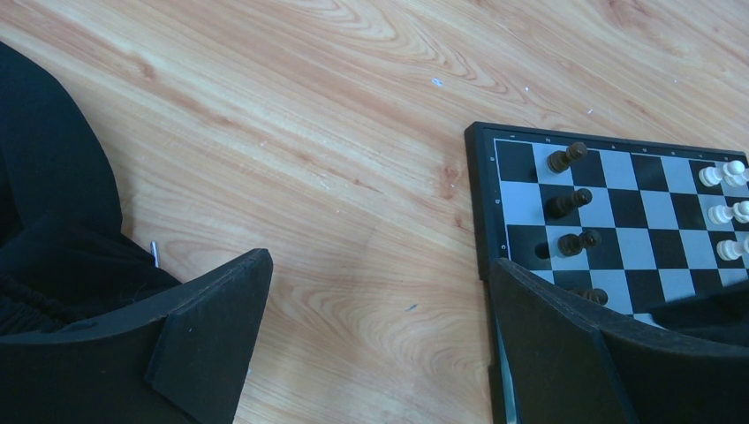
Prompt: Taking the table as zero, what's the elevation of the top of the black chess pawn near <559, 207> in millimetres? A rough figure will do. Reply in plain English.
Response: Measured up from the table, the highest point of the black chess pawn near <559, 207> is at 44 mm.

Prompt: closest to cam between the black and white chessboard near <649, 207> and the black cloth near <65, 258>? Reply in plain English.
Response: Comparing how far the black and white chessboard near <649, 207> and the black cloth near <65, 258> are from the camera, the nearer is the black cloth.

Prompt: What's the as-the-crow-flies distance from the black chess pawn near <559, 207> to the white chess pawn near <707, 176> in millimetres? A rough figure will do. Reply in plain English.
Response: The distance of the black chess pawn near <559, 207> from the white chess pawn near <707, 176> is about 163 mm.

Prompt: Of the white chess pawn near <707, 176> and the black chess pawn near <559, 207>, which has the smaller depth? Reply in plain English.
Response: Of the white chess pawn near <707, 176> and the black chess pawn near <559, 207>, the one in front from the camera's view is the black chess pawn.

